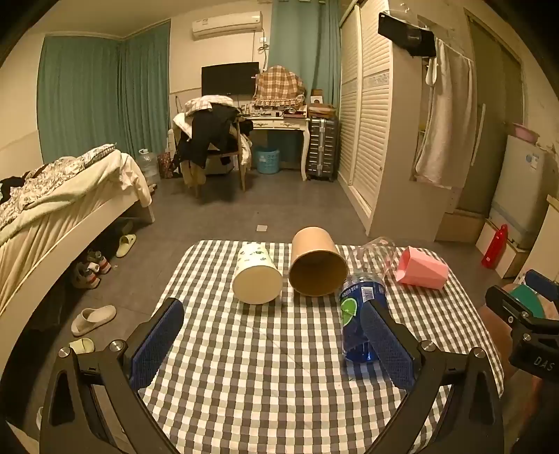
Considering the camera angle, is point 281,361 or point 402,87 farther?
point 402,87

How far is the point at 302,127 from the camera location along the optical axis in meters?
2.036

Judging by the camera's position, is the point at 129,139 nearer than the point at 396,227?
No

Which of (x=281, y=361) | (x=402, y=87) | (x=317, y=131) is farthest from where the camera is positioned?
(x=317, y=131)

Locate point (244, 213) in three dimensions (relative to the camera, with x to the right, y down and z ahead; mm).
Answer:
(-211, -201, 1679)

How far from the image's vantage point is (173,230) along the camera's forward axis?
57.77 inches

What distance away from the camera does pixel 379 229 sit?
1355 mm

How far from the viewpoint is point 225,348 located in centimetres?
24.8

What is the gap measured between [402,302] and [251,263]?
0.261 m

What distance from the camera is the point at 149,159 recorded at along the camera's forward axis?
2220 mm

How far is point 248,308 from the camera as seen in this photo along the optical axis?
1.008 ft

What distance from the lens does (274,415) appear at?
6.85 inches

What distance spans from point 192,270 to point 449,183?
1.595 metres

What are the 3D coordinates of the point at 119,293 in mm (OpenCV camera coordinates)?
(-830, 294, 936)

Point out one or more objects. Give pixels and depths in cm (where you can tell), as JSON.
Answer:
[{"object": "brown paper cup", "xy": [317, 267], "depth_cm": 36.5}, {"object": "checked tablecloth", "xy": [266, 367], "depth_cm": 22.9}, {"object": "bed", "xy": [52, 210]}, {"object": "blue bottle", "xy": [360, 316]}, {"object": "clear glass", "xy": [376, 251]}, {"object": "pink faceted cup", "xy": [421, 267], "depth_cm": 30.6}]

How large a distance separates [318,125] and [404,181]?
1.254 m

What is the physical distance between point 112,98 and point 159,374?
385.1cm

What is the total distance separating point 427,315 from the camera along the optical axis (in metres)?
0.276
